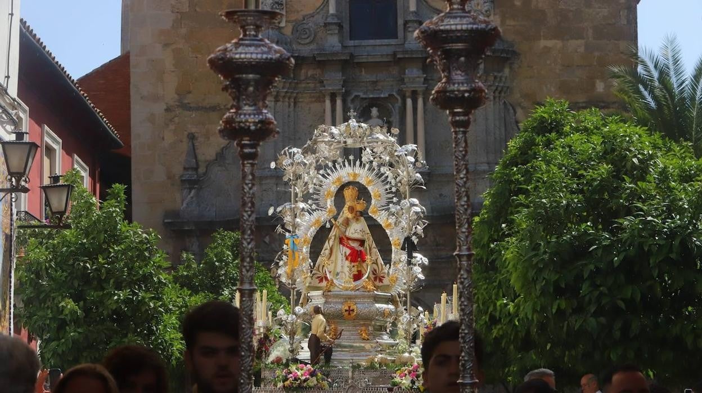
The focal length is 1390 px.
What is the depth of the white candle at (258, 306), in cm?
1856.2
